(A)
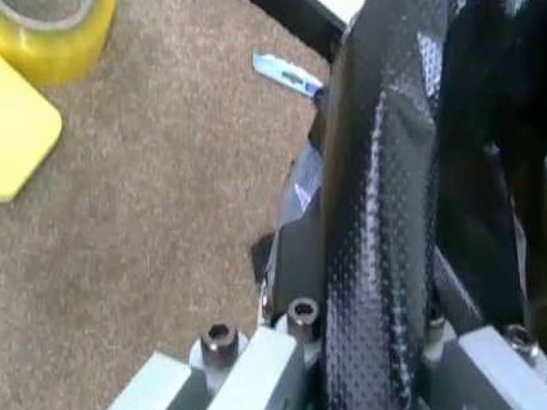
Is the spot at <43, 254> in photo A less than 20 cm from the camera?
No

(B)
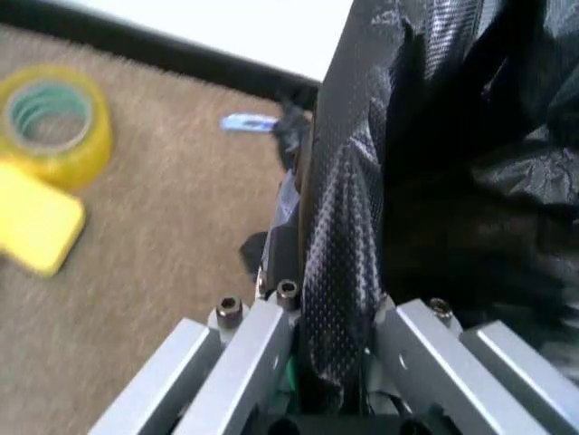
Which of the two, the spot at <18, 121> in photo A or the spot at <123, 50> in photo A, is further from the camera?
The spot at <123, 50> in photo A

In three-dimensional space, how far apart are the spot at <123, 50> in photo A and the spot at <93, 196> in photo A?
11.6 cm

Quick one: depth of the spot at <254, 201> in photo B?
44.6 cm

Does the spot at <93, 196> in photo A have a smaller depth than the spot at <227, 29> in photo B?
Yes

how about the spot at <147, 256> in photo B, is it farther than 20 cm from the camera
Yes

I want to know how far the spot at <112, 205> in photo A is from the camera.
38.5 cm

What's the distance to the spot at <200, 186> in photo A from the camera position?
42.9 cm

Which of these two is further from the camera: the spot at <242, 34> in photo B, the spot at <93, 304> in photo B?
The spot at <242, 34> in photo B

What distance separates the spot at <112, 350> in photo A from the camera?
35.9 cm

